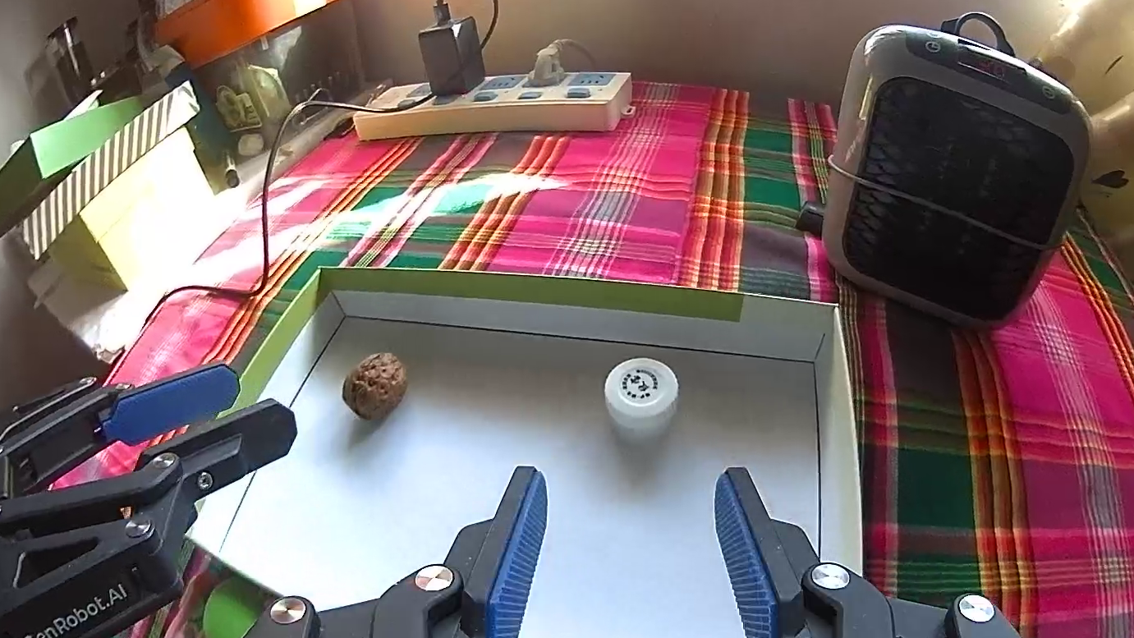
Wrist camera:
(1) To get to the small white capped jar, must the grey heater move right or left in the picture?
Solution: left
(2) Versus the brown walnut, is the grey heater further right or further left in the image?
Solution: right
(3) Does the small white capped jar have a width larger than 1 centimetre? Answer yes or no.
Solution: yes
(4) To bring the small white capped jar over to the grey heater, does the robot need to move it down or up in the image?
Solution: up
(5) Which way, up or down in the image, would the brown walnut have to slide to end up at the grey heater?
Solution: up
